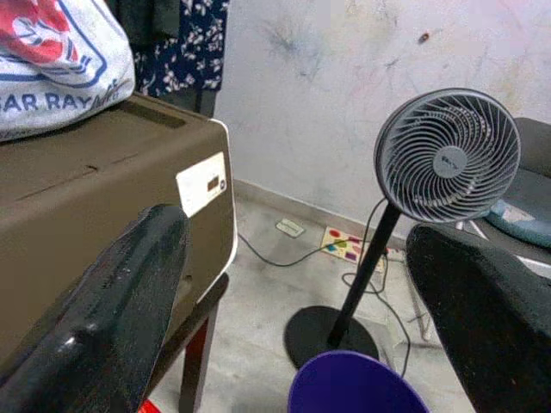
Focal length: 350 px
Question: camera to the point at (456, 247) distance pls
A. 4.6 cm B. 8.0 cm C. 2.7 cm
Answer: B.

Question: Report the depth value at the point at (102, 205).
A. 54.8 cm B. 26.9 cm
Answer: B.

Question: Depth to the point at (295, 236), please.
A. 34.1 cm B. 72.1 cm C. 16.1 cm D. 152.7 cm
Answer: D.

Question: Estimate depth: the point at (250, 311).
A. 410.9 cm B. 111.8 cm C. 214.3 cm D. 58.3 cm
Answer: B.

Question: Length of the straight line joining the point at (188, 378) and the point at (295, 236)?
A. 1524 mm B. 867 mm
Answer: B.

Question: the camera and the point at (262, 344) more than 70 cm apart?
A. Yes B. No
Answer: A.

